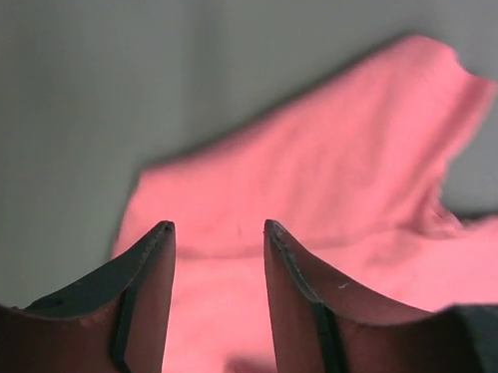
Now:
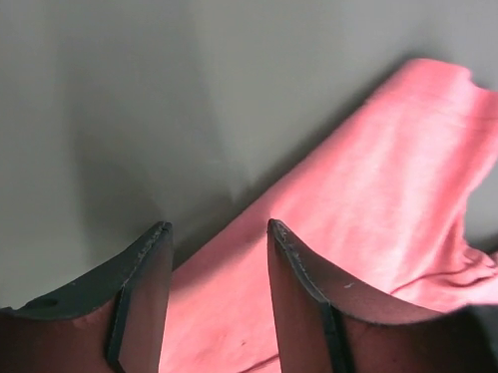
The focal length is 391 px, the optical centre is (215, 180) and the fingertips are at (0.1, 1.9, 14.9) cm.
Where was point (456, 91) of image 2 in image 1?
[441, 65]
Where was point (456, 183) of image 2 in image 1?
[435, 146]
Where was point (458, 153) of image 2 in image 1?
[439, 121]
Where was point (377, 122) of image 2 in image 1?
[369, 79]
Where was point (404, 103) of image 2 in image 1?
[395, 67]
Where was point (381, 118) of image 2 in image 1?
[373, 76]
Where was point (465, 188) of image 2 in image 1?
[442, 153]
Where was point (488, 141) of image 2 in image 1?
[468, 116]
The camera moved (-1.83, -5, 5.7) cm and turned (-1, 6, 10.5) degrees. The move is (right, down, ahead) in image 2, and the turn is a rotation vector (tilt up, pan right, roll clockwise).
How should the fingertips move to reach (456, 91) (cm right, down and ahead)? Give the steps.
In image 1: (441, 65)
Lens distortion: small
Corrected for the turn = (441, 65) rotated by (1, -6, -10.5) degrees = (367, 29)
Parallax in x = 367 - 456 = -89 px
Pixels from centre = 367 - 215 = 152 px
Depth = (focal length * move right - pixels from centre * move ahead) / parallax = (391 * (-1.83) - 152 * 5.7) / (-89) = (-715.53 - 866.4) / (-89) = -1581.93 / (-89) = 17.8 cm
Right of the camera = (x - centre x) * depth / focal length = (456 - 215) * 17.8 / 391 = 11.0 cm
Down from the camera = (y - centre y) * depth / focal length = (91 - 180) * 17.8 / 391 = -4.1 cm
From the fingertips = (right, down, depth) - fingertips = (11.0, -4.1, 17.8) - (0.1, 1.9, 14.9) = (10.9, -6.0, 2.9) cm
Would the fingertips close on that exact spot? no
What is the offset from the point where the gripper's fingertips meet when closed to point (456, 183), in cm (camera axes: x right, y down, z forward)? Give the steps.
In image 1: (435, 146)
Lens distortion: small
Corrected for the turn = (435, 146) rotated by (1, -6, -10.5) degrees = (375, 107)
Parallax in x = 375 - 456 = -81 px
Pixels from centre = 375 - 215 = 160 px
Depth = (focal length * move right - pixels from centre * move ahead) / parallax = (391 * (-1.83) - 160 * 5.7) / (-81) = (-715.53 - 912) / (-81) = -1627.53 / (-81) = 20.1 cm
Right of the camera = (x - centre x) * depth / focal length = (456 - 215) * 20.1 / 391 = 12.4 cm
Down from the camera = (y - centre y) * depth / focal length = (183 - 180) * 20.1 / 391 = 0.2 cm
From the fingertips = (right, down, depth) - fingertips = (12.4, 0.2, 20.1) - (0.1, 1.9, 14.9) = (12.3, -1.7, 5.2) cm
Would the fingertips close on that exact spot? no
